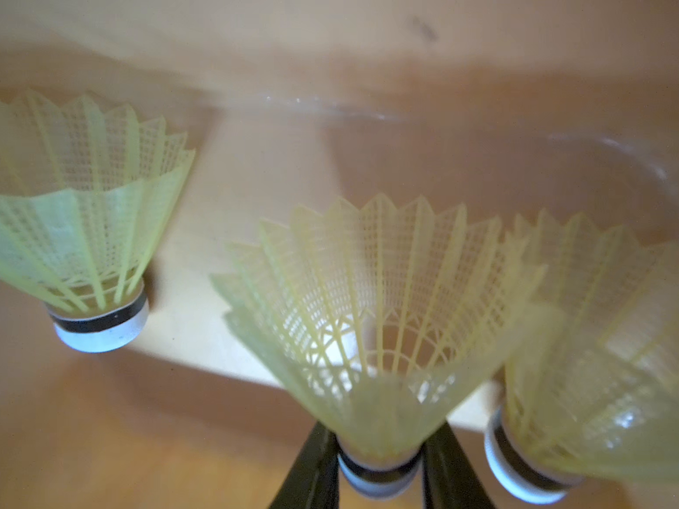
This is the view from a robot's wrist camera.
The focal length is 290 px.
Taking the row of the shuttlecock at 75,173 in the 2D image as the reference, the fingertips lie below it.
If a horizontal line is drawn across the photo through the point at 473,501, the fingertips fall above it.
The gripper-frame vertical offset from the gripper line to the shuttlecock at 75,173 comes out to 65mm up.
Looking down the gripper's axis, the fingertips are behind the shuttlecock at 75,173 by 46mm.
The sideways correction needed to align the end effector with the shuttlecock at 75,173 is 114mm left.
